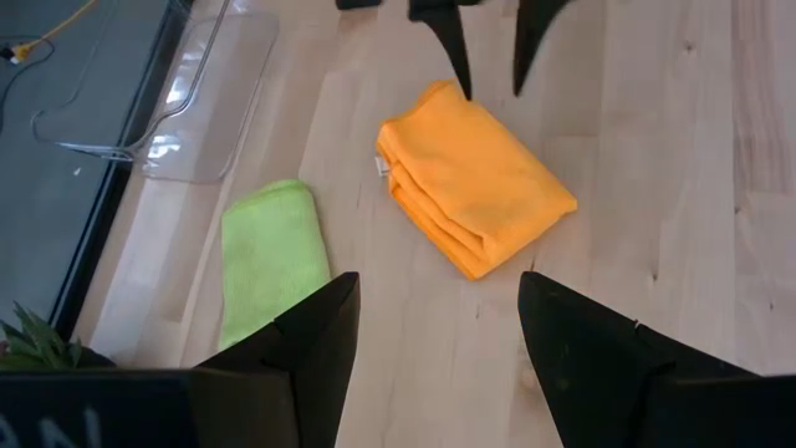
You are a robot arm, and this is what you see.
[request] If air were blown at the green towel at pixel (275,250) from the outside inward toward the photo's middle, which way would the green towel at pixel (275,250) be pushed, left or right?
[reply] Right.
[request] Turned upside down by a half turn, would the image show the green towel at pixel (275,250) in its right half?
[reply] Yes.
